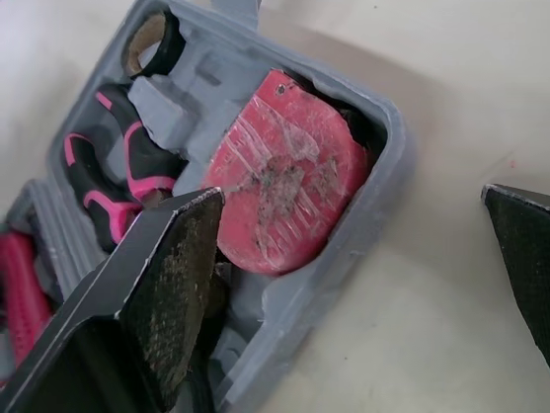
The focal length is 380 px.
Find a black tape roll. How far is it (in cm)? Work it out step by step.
Location: (161, 28)
Edges: (129, 76), (178, 23)
Apparent size = √((178 - 129)² + (76 - 23)²) = 72 px
True size ≈ 3.7 cm
Depth = focal length · true size / apparent size = 380 · 3.7 / 72 = 19.5 cm
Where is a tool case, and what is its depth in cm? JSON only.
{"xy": [188, 107], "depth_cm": 16.5}
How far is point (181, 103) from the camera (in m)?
0.167
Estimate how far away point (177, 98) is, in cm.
17.1
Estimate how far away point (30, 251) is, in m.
0.210
